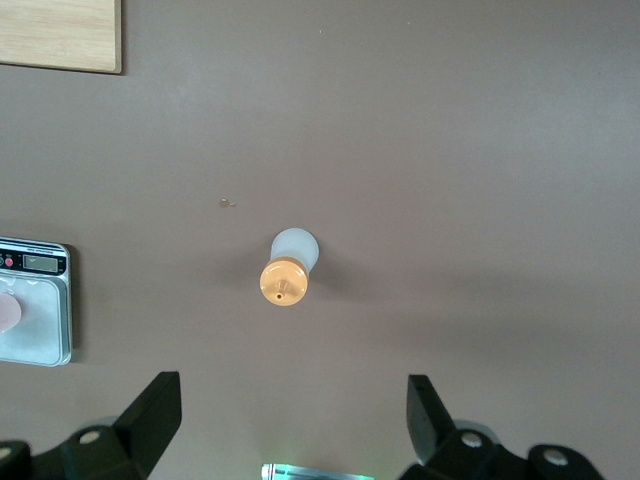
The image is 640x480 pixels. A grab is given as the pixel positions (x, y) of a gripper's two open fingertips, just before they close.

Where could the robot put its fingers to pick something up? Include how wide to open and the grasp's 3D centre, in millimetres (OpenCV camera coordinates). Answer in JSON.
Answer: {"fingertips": [[257, 264], [314, 292]], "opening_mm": 73, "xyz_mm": [-42, 43, 450]}

